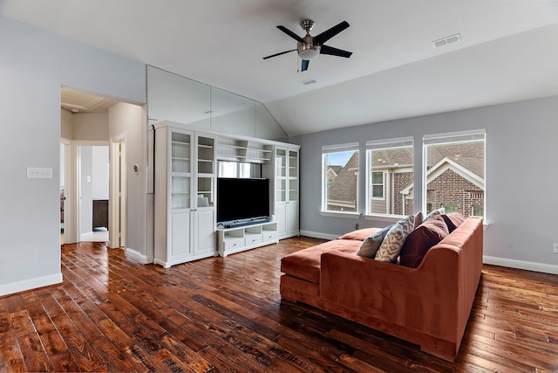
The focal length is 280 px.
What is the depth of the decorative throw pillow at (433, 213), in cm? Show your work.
Endpoints: (423, 219), (445, 211)
Real size ~ 27.6 cm
Size in the image = sqrt((445 - 423)**2 + (219 - 211)**2) = 23 px
Distance = focal length * real size / size in the image = 280 * 27.6 / 23 = 336.0 cm
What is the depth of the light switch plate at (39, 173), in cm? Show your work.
Endpoints: (26, 172), (52, 173)
Real size ~ 29.7 cm
Size in the image = sqrt((52 - 26)**2 + (173 - 172)**2) = 26 px
Distance = focal length * real size / size in the image = 280 * 29.7 / 26 = 319.8 cm
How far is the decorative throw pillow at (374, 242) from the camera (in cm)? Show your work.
Endpoints: (388, 225), (370, 258)
Real size ~ 32.3 cm
Size in the image = sqrt((388 - 370)**2 + (258 - 225)**2) = 38 px
Distance = focal length * real size / size in the image = 280 * 32.3 / 38 = 238.0 cm
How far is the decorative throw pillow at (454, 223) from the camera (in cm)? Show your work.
Endpoints: (444, 214), (452, 232)
Real size ~ 22.3 cm
Size in the image = sqrt((452 - 444)**2 + (232 - 214)**2) = 20 px
Distance = focal length * real size / size in the image = 280 * 22.3 / 20 = 312.2 cm
